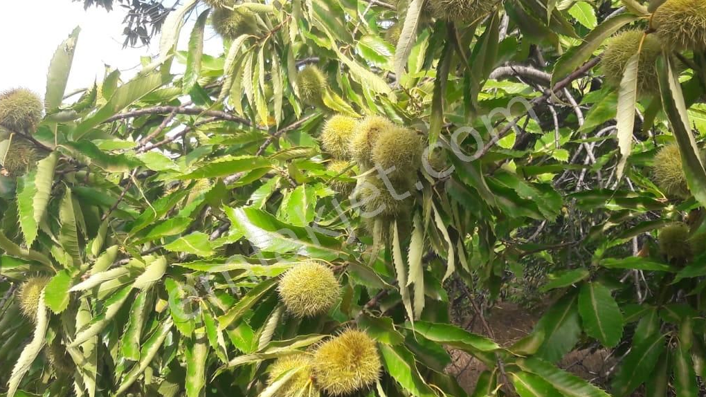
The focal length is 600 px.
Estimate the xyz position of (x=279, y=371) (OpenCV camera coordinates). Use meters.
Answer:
(-0.14, 0.33, 1.15)

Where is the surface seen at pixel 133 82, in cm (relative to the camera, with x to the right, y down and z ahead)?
(-60, -32, 169)

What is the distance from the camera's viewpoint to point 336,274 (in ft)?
4.67

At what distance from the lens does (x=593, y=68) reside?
1.34 metres

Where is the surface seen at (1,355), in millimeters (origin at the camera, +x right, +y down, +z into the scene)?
(-1132, 509, 1947)

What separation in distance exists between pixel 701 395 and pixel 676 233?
3.70 meters

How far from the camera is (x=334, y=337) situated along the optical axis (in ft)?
4.04

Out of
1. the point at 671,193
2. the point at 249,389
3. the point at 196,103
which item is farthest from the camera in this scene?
the point at 196,103

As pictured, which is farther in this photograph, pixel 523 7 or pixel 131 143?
pixel 131 143

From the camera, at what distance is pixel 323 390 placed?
1.14 m

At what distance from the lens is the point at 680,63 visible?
974 mm

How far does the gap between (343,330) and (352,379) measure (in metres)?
0.20

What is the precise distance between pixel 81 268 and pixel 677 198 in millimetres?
1632

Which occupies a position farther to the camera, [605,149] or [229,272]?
[605,149]

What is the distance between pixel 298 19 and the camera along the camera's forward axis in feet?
5.60

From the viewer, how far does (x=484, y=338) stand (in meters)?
1.32

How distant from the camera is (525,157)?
1.93m

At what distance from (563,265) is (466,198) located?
169cm

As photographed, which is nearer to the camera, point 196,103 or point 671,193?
point 671,193

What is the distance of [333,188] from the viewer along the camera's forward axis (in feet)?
5.34

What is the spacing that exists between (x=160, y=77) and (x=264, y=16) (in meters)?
0.46

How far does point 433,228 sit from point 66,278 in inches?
40.0

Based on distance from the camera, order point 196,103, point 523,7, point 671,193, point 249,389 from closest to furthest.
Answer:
point 523,7
point 671,193
point 249,389
point 196,103
